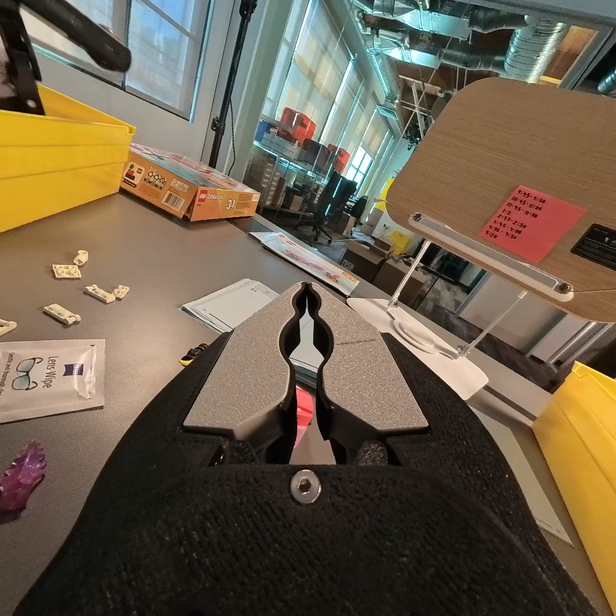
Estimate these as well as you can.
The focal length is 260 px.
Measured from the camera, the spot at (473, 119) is 14.8 inches away.
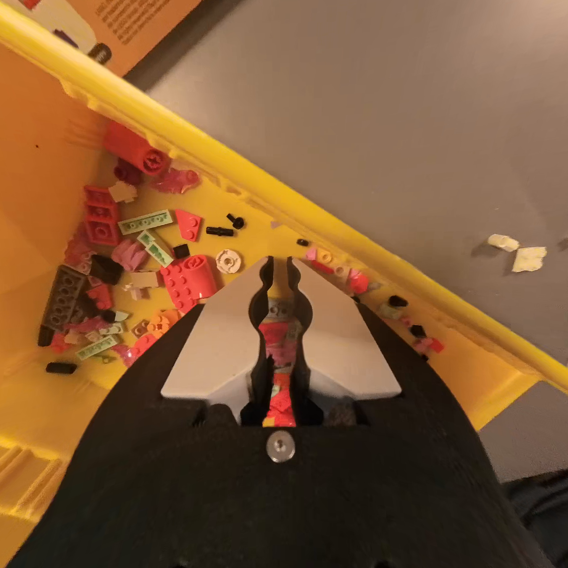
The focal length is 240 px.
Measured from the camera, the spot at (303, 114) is 5.2 inches away.
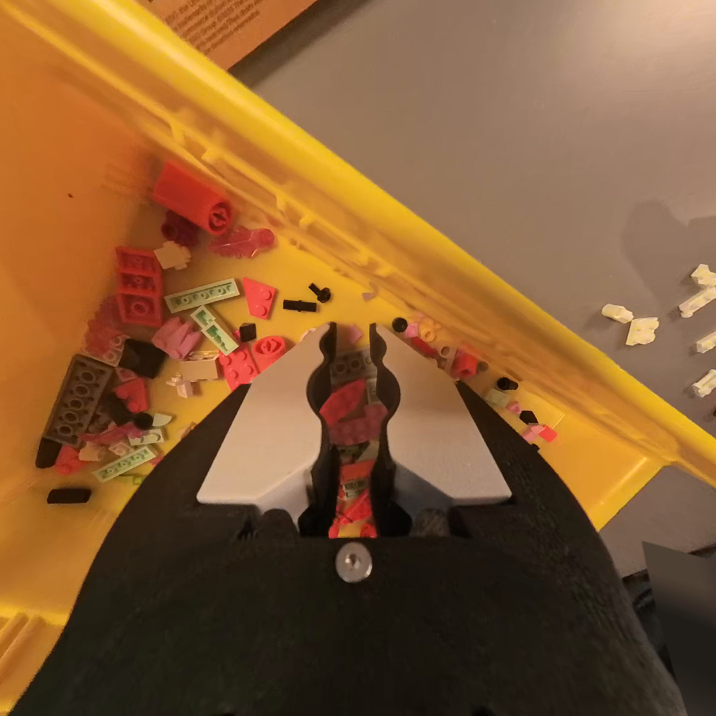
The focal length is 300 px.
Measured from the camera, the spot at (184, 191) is 4.6 inches away.
